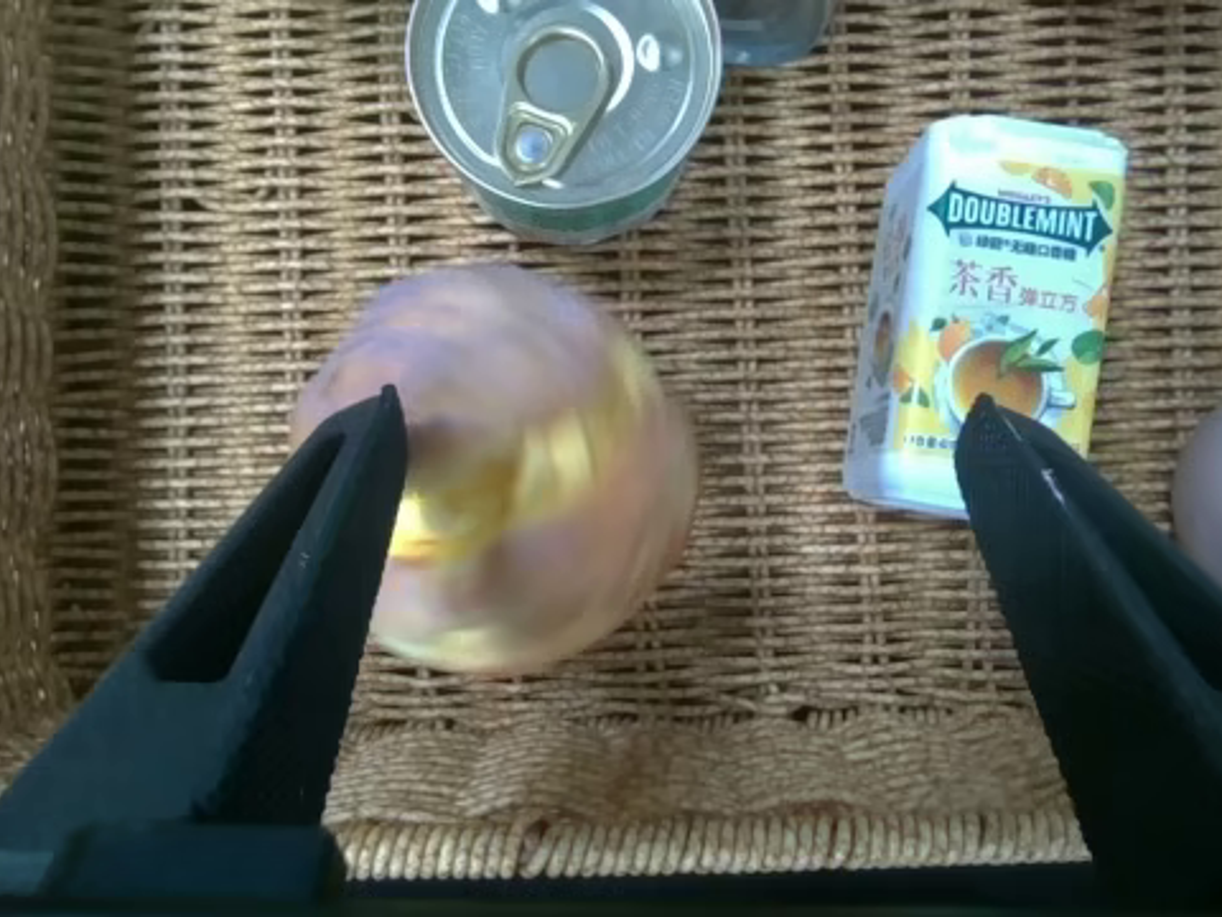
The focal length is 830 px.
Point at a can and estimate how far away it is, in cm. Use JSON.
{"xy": [563, 103], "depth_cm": 17.4}
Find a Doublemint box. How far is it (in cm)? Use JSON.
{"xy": [986, 304], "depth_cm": 16.6}
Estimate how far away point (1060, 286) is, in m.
0.166
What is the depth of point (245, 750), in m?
0.075
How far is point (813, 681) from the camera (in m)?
0.208
